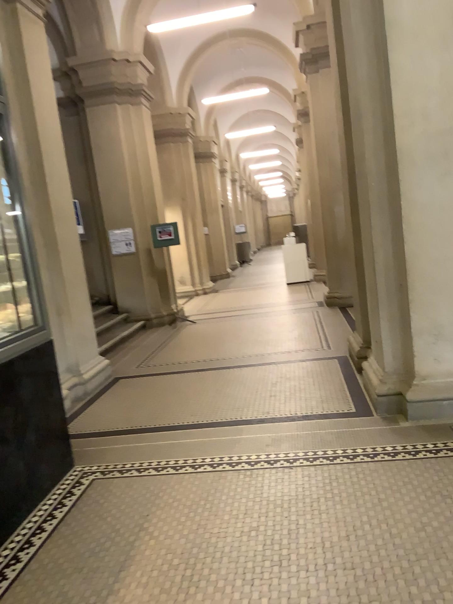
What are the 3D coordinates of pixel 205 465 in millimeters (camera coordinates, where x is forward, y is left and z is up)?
(3287, 145, -1079)

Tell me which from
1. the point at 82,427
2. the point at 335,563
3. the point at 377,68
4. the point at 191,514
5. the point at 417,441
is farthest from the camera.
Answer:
the point at 82,427

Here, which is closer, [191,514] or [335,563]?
[335,563]

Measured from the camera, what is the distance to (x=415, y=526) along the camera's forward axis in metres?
2.36

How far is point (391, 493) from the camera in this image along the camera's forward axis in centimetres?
266

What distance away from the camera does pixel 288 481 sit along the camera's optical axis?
2936 millimetres

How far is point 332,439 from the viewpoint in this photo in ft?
11.2

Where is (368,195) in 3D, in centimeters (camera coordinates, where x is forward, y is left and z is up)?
(366, -103, 76)

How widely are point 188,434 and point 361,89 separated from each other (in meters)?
2.82

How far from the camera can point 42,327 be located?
11.2ft

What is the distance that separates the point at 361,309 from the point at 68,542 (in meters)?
2.77

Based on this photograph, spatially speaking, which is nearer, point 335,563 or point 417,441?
point 335,563

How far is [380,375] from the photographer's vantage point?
12.5 ft

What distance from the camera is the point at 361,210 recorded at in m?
3.79

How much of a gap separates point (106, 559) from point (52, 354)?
1.51 meters

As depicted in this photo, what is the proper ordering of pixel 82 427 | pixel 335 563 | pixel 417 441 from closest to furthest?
1. pixel 335 563
2. pixel 417 441
3. pixel 82 427

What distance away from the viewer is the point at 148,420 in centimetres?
423

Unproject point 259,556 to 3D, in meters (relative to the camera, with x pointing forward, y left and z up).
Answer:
(2.28, -0.15, -1.17)

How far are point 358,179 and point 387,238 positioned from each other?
500 millimetres

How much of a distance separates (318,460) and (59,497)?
1616 millimetres

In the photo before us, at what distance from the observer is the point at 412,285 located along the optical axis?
349 centimetres

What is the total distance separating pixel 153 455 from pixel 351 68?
312 centimetres
